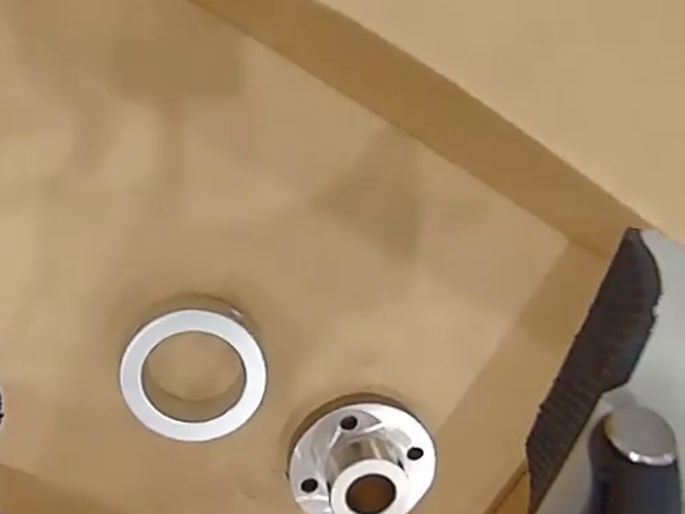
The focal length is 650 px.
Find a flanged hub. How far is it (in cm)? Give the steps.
Pixel: (341, 448)
Endpoints: (315, 420), (407, 512)
Size in pixels = √((407 - 315)² + (512 - 420)²) = 130 px
Physical size ≈ 4.7 cm
Distance from the camera = focal length · physical size / size in pixels = 650 · 4.7 / 130 = 23.5 cm
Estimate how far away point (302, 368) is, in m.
0.240
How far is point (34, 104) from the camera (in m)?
0.204
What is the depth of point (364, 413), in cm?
24.0
